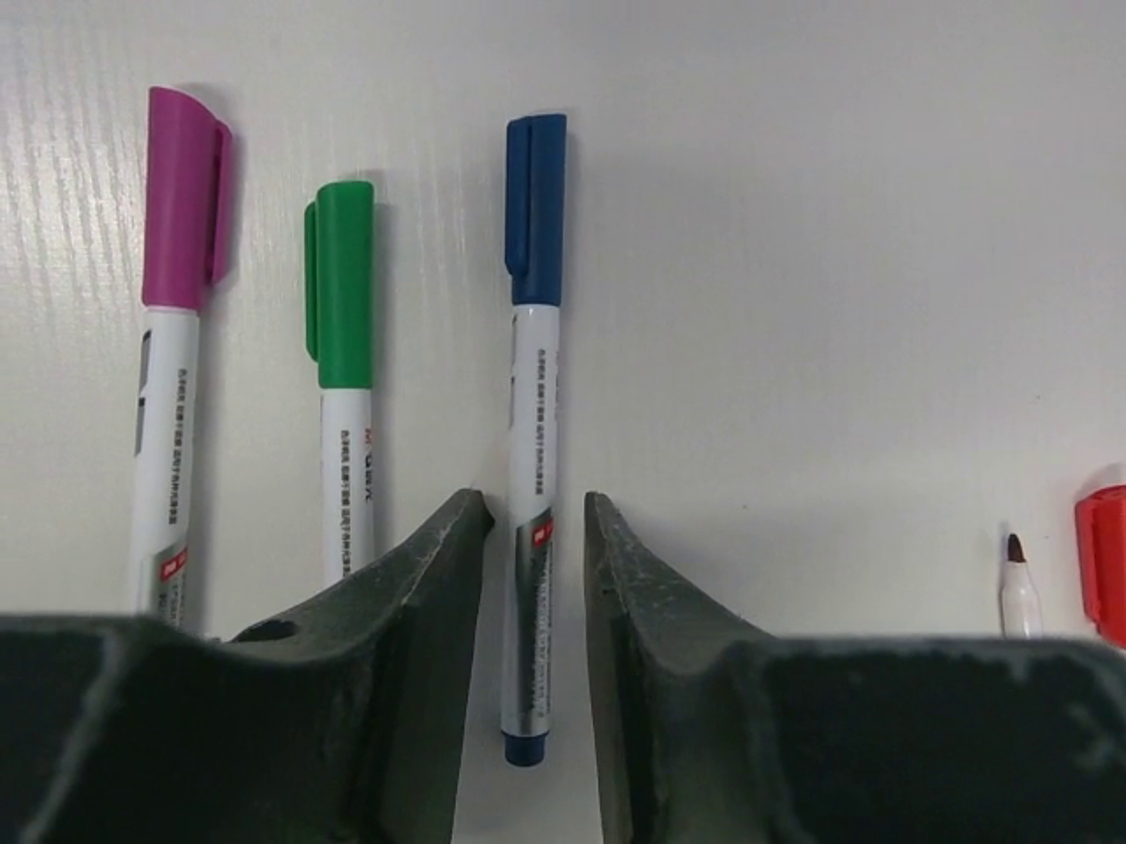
Width across the blue cap at (537, 139), please.
=> 1.2cm
What does the blue cap at (537, 139) measure lengthwise?
=> 3.8cm
What depth would a depth sensor at the camera report for the green-capped pen at (338, 218)?
=> 13.6cm
Is the blue cap at (537, 139) nearer the camera than the red cap at (1100, 514), or is it the reverse?
=> the blue cap
